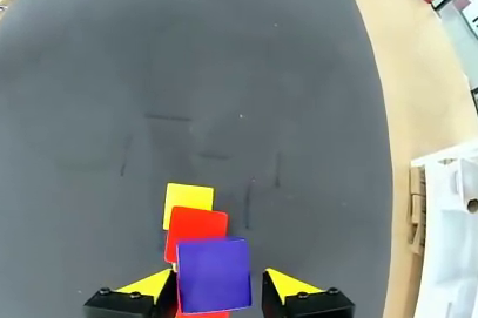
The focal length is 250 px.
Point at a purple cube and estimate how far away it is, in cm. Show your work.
Pixel: (214, 266)
Opposite edges: (178, 278), (249, 272)
Apparent size = √((249 − 178)² + (278 − 272)²) = 71 px
Actual size ≈ 2.8 cm
Distance = focal length × actual size ÷ apparent size = 250 × 2.8 ÷ 71 = 9.9 cm
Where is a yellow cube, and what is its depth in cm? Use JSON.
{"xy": [180, 196], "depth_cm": 15.7}
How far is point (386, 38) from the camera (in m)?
1.332
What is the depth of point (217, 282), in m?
0.093
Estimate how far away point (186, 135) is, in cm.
25.3
